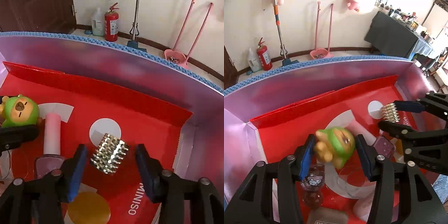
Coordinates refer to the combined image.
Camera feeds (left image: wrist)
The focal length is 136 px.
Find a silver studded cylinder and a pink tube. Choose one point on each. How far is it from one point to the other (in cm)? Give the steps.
Silver studded cylinder: at (109, 154), depth: about 11.1 cm
Pink tube: at (52, 134), depth: about 12.2 cm
Gap across the image: about 5.7 cm
Depth gap = 12.2 - 11.1 = 1.1 cm
Distance = sqrt(gap across the image^2 + depth gap^2) = sqrt(5.7^2 + 1.1^2) = 5.8 cm
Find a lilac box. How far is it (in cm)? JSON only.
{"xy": [132, 70], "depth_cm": 10.6}
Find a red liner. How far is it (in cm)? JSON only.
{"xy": [110, 101], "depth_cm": 14.2}
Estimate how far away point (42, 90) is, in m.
0.155
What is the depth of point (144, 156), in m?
0.098
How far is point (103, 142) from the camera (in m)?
0.117
